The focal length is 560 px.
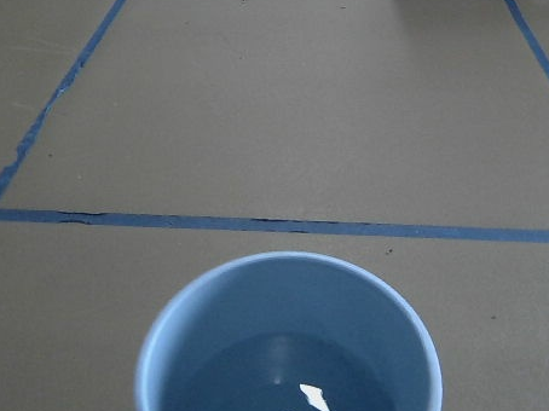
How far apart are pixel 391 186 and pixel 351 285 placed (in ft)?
0.66

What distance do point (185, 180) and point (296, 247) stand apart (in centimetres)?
9.1

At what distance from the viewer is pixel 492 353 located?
0.890ft

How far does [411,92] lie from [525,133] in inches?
3.65

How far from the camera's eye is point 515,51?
1.636ft

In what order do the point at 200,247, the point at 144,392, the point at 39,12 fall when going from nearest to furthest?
the point at 144,392, the point at 200,247, the point at 39,12

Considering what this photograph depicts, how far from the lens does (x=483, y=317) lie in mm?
287

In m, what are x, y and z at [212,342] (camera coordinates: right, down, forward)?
(-0.020, 0.044, 0.182)

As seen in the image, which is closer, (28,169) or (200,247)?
(200,247)

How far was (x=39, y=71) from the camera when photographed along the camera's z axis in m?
0.46

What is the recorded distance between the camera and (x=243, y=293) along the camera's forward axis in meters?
0.18

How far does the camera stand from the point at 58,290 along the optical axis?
29.7 centimetres

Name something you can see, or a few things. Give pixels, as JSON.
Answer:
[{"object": "water", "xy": [288, 388]}]

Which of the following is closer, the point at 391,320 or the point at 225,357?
the point at 391,320

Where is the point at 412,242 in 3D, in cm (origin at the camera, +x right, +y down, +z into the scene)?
(8.1, 2.2, 32.5)

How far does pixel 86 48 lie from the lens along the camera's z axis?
0.49 m

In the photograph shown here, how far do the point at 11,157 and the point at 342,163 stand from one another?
0.732 ft

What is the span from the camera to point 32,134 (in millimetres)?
399
